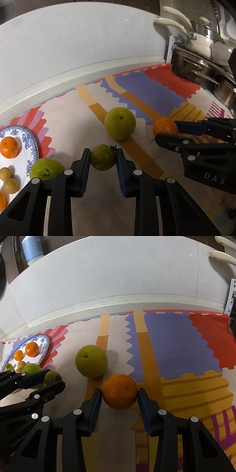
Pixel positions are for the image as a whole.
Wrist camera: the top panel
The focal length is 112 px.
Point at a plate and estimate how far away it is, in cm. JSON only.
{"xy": [31, 139], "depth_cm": 17.2}
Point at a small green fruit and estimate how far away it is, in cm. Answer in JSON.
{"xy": [103, 157], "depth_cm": 10.2}
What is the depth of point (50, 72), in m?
0.23
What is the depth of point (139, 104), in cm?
24.0
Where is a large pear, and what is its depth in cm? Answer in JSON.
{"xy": [119, 123], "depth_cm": 15.0}
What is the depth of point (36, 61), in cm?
19.0
